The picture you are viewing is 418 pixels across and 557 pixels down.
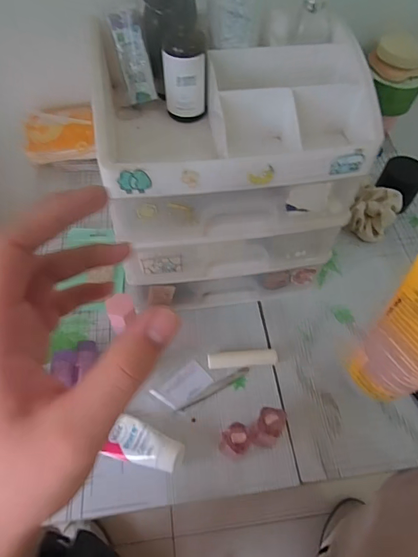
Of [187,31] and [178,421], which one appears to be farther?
[178,421]

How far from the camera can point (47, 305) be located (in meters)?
0.229

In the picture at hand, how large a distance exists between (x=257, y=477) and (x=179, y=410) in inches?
4.06

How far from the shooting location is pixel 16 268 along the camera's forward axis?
0.558 feet

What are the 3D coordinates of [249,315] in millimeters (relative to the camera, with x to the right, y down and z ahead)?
(50, 46, 492)

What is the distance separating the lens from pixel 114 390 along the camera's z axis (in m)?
0.157

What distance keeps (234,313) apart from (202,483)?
194 mm

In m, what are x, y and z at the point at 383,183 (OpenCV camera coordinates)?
(0.259, -0.141, 0.584)

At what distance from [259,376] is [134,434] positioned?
14.9cm

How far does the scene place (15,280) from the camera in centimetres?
17.0

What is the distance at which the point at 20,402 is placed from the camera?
0.161m

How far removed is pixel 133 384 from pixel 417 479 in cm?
45.7

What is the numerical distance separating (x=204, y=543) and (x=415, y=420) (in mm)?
594

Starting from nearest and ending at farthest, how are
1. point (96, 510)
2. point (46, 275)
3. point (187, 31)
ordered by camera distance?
point (46, 275)
point (187, 31)
point (96, 510)

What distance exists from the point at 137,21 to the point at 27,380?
1.037ft

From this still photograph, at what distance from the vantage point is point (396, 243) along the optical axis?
0.561 metres

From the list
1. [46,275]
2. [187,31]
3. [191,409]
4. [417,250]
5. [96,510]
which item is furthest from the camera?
[417,250]

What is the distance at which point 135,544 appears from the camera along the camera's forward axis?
2.693ft

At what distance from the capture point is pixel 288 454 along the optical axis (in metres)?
0.405

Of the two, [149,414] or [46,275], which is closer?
[46,275]

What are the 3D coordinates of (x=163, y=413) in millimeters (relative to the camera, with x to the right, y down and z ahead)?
(-49, 144, 419)

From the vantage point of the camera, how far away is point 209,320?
0.485 m

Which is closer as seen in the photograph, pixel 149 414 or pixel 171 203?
pixel 171 203
